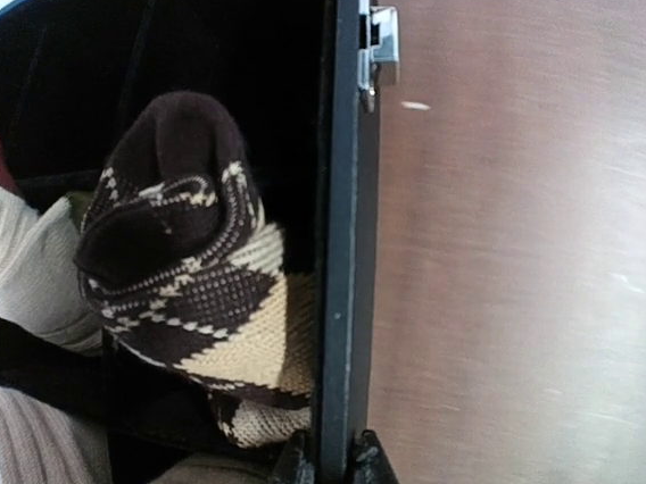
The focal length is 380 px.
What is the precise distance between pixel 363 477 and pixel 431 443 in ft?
0.272

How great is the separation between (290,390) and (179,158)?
2.38 inches

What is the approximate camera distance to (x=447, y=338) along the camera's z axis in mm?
139

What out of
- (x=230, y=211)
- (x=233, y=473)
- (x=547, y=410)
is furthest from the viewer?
(x=547, y=410)

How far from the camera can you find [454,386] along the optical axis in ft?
0.449

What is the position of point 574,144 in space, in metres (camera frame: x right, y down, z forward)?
(0.106, -0.042, 0.134)

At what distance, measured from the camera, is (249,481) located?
10.0cm

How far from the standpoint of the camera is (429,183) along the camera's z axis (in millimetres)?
145

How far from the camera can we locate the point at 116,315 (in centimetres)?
7.4

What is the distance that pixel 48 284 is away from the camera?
0.119 metres

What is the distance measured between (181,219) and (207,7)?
0.104 meters

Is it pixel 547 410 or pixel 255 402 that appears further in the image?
pixel 547 410

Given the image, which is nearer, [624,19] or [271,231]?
[271,231]

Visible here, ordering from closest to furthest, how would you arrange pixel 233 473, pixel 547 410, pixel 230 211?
pixel 230 211, pixel 233 473, pixel 547 410

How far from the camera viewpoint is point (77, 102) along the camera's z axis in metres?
0.145

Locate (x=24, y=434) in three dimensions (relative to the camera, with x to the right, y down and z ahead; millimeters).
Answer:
(-101, 64, 91)

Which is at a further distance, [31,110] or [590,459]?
[31,110]

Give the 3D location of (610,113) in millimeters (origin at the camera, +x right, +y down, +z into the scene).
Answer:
(128, -59, 132)

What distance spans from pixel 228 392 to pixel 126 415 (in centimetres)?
5.9

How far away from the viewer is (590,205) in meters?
0.131

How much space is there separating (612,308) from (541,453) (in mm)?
68

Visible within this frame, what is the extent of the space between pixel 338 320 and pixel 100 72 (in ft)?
0.515

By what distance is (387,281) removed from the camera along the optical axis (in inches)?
5.73
